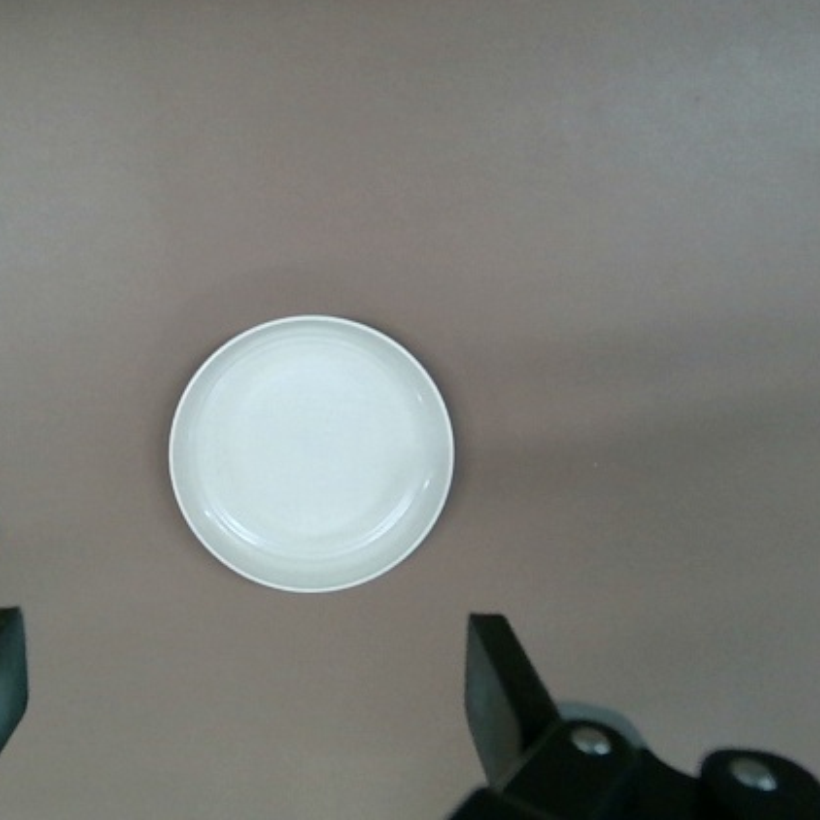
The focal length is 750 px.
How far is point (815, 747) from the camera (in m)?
0.58
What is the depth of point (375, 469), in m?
0.54
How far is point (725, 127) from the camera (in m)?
0.51
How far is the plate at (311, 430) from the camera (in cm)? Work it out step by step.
Real size ≈ 19.8 cm
Opposite edges: (170, 454), (453, 454)
Size in pixels = 453 − 170 = 283 px
Depth = focal length × real size / size in pixels = 750 × 19.8 / 283 = 52.5 cm
